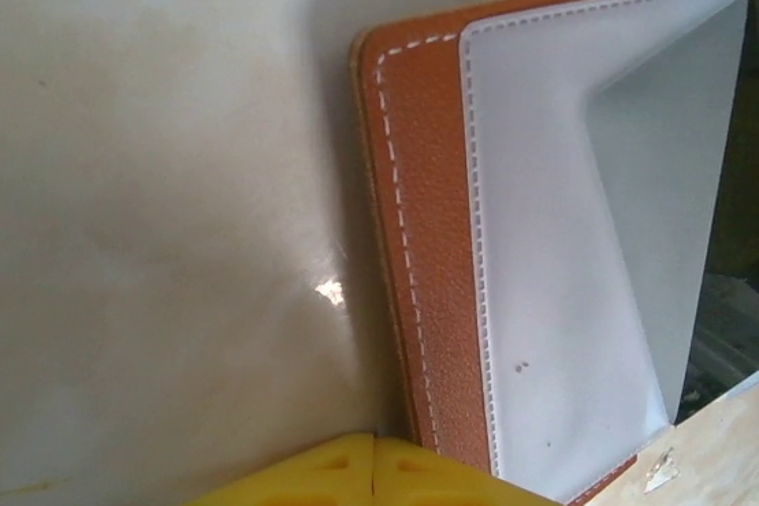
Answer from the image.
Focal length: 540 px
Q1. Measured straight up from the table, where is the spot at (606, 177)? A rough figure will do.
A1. 0 in.

